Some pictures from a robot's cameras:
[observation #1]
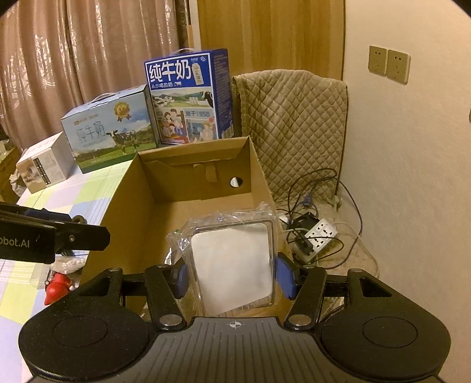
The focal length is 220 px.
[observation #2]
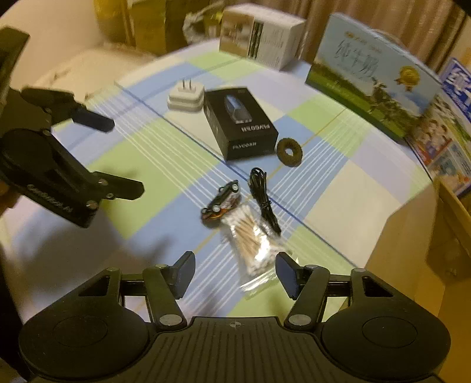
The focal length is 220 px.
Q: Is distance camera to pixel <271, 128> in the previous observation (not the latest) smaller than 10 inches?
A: no
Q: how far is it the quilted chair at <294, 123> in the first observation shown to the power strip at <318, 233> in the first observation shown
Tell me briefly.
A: I get 14.6 inches.
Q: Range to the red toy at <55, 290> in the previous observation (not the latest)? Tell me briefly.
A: 10.2 inches.
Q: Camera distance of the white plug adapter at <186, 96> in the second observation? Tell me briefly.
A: It's 13.3 inches away.
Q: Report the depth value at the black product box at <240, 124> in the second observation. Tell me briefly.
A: It's about 11.4 inches away.
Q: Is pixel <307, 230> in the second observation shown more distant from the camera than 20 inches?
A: no
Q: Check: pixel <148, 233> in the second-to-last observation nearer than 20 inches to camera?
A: yes
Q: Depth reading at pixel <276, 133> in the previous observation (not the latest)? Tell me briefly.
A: I'd say 27.1 inches.
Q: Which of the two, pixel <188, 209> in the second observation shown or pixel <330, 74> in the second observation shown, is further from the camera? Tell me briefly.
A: Pixel <330, 74> in the second observation shown lies farther out.
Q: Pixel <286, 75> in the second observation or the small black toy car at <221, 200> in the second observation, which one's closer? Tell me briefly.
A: That's the small black toy car at <221, 200> in the second observation.
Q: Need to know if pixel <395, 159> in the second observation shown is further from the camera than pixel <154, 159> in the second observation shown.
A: yes
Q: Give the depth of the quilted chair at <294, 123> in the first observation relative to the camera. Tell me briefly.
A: The quilted chair at <294, 123> in the first observation sits about 27.0 inches away.
